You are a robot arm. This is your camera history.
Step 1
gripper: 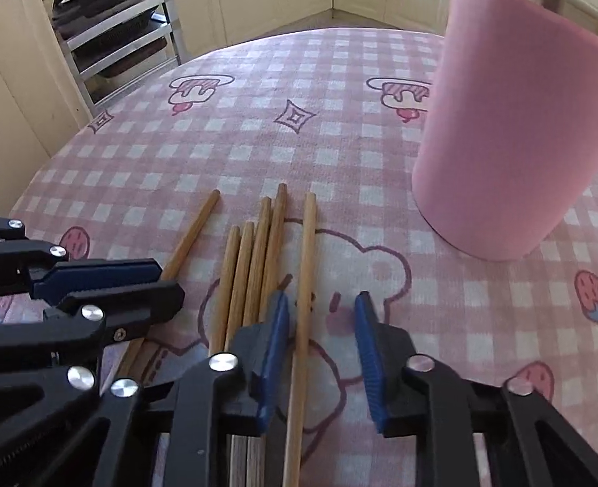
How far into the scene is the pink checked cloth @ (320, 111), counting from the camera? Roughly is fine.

19 cm

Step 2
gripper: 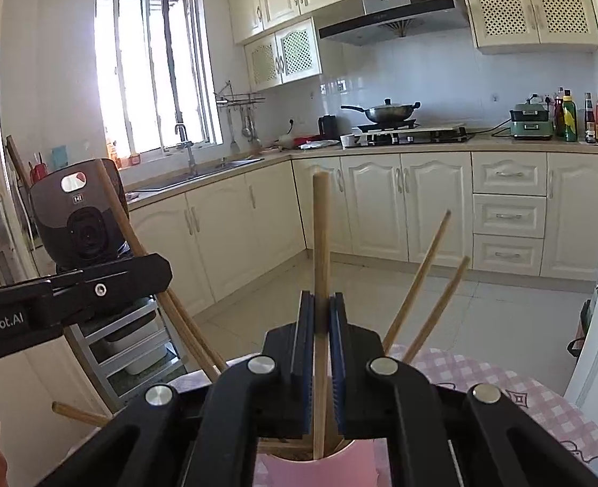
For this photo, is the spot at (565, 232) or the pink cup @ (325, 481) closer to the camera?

the pink cup @ (325, 481)

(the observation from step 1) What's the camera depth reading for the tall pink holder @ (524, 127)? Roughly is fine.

8 cm

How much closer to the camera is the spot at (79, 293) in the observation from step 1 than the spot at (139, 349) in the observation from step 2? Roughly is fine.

79 cm

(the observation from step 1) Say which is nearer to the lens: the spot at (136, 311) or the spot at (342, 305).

the spot at (136, 311)

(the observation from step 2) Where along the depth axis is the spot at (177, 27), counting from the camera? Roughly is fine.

206 cm

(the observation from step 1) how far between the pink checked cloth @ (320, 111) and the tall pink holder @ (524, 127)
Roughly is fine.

14 cm

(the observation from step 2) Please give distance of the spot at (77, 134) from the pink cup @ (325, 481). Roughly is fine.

211 cm

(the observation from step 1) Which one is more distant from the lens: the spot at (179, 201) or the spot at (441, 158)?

the spot at (179, 201)

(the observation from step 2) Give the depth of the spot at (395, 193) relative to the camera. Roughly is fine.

182 cm

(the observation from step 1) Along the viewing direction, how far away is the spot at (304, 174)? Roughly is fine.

16 cm

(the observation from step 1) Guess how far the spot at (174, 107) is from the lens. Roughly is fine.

21 cm

